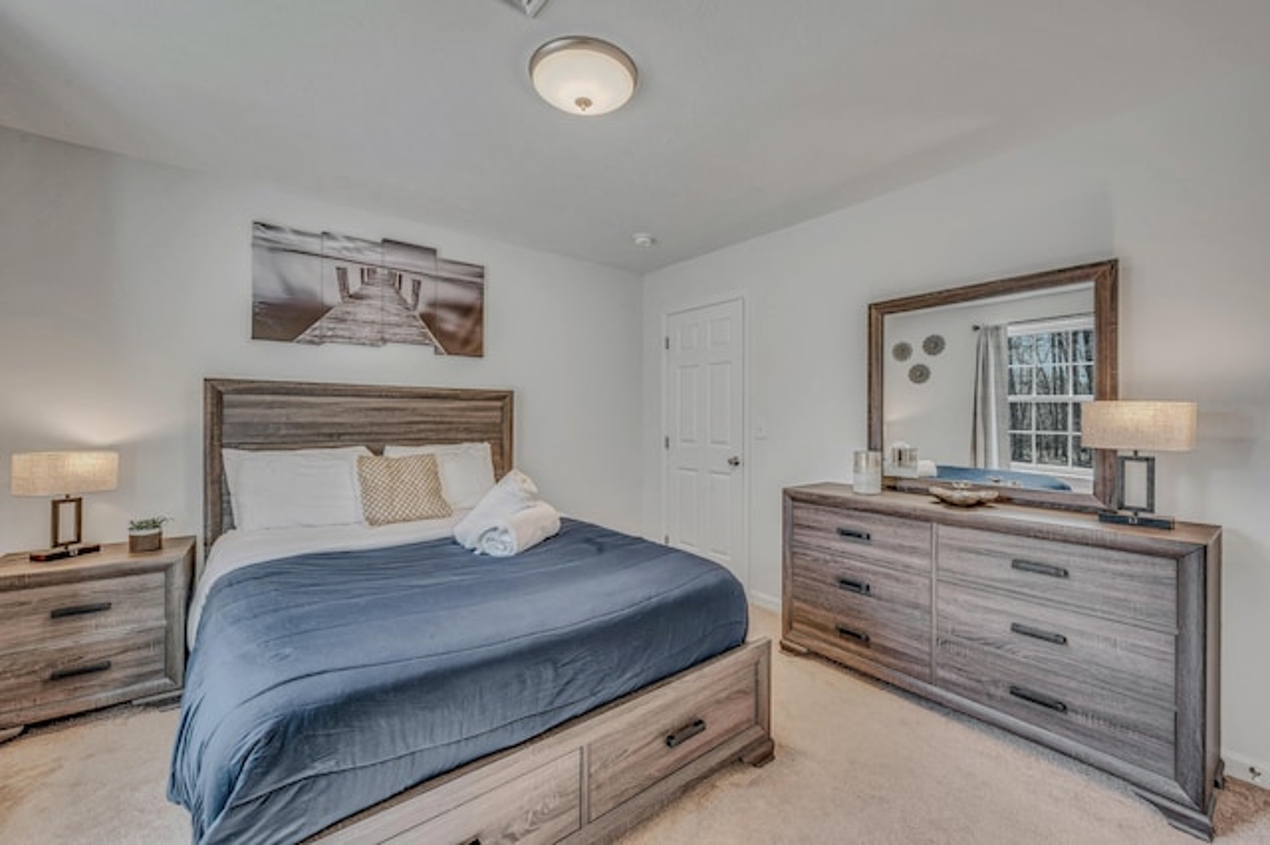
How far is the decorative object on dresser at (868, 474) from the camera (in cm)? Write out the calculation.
Edge pixels: (866, 449), (866, 494)
Physical size ≈ 23.3 cm
Size in the image = 494 - 449 = 45 px
Focal length ≈ 540 px
Depth = focal length × physical size / size in the image = 540 × 23.3 / 45 = 279.6 cm
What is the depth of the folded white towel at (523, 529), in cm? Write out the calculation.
Edge pixels: (476, 553), (558, 512)
Physical size ≈ 38.8 cm
Size in the image = √((558 - 476)² + (553 - 512)²) = 92 px
Depth = focal length × physical size / size in the image = 540 × 38.8 / 92 = 227.7 cm
